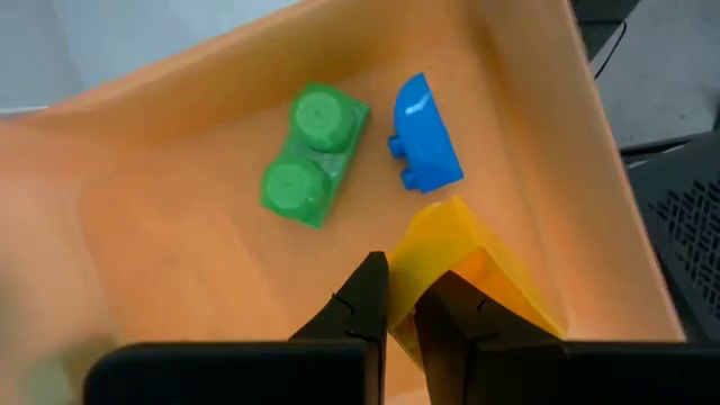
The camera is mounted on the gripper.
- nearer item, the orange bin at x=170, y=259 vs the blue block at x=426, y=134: the blue block
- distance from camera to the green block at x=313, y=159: 0.164 metres
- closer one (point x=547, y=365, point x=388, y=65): point x=547, y=365
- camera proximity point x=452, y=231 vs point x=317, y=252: point x=452, y=231
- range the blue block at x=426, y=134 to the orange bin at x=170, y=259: 0.153 metres
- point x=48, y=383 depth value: 0.208 metres
